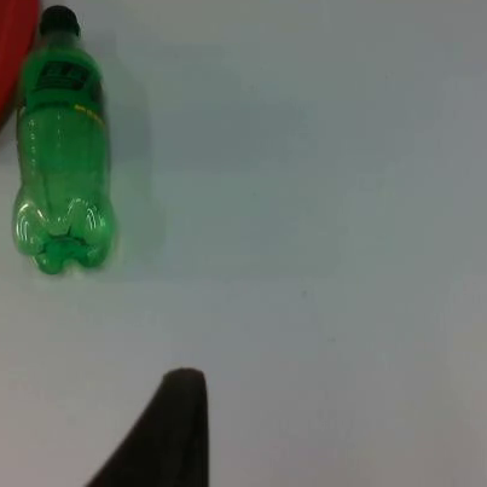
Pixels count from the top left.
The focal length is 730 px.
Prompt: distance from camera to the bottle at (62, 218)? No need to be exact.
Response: 45 centimetres

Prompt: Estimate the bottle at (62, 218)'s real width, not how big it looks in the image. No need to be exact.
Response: 6 centimetres

